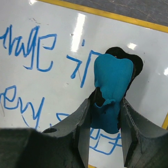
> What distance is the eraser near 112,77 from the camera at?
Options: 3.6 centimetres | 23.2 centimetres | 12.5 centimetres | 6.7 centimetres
12.5 centimetres
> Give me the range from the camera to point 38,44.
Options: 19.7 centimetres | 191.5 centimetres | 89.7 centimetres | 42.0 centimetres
19.7 centimetres
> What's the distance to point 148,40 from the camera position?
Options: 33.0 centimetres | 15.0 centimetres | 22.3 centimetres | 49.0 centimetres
15.0 centimetres
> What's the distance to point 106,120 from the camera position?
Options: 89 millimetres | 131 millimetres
131 millimetres
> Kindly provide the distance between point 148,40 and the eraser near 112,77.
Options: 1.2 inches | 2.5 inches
2.5 inches
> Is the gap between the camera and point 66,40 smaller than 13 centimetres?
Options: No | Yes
No
